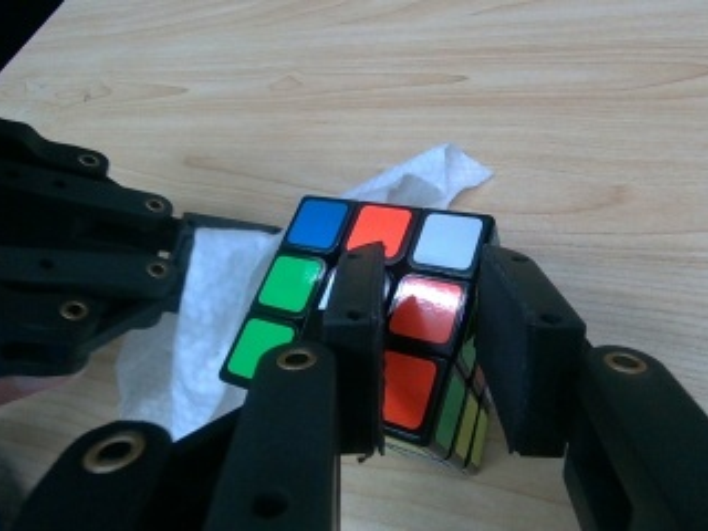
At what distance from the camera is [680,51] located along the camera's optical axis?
0.184 metres

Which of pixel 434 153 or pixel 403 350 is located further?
pixel 434 153

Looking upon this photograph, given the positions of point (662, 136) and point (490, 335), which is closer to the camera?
point (490, 335)

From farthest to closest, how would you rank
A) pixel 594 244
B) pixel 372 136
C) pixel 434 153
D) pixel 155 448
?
pixel 372 136 > pixel 434 153 > pixel 594 244 > pixel 155 448

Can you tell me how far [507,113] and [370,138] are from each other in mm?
62

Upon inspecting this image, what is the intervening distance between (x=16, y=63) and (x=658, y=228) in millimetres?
499

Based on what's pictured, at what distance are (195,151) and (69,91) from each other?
6.49 inches

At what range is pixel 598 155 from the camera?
174 mm

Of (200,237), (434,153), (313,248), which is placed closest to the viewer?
(313,248)

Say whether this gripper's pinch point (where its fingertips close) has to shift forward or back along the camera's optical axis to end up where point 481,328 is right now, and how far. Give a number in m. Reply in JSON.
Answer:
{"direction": "back", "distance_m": 0.018}

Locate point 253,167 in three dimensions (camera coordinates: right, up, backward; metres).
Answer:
(-0.050, 0.049, -0.243)

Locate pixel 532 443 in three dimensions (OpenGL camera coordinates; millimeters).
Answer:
(29, -29, -75)

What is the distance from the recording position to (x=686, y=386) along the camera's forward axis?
12.8 centimetres

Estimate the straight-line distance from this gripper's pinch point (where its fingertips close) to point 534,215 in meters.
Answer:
0.082

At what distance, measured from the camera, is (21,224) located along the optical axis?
0.130m

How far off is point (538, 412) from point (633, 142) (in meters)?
0.142

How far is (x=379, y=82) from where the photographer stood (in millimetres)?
241

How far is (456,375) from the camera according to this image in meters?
0.091

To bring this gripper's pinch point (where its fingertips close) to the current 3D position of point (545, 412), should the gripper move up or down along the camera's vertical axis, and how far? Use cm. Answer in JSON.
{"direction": "down", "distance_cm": 1.7}

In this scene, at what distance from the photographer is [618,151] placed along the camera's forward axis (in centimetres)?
17.2

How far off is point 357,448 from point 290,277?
4.4 centimetres

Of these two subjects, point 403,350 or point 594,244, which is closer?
point 403,350

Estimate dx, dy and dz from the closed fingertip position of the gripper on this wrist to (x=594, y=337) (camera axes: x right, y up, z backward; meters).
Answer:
(0.058, -0.016, -0.032)

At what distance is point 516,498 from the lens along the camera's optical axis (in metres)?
0.131

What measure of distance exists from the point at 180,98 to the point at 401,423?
0.911 ft

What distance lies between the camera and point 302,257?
0.363 feet

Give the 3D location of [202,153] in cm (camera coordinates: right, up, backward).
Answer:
(-8.1, 6.0, -26.5)
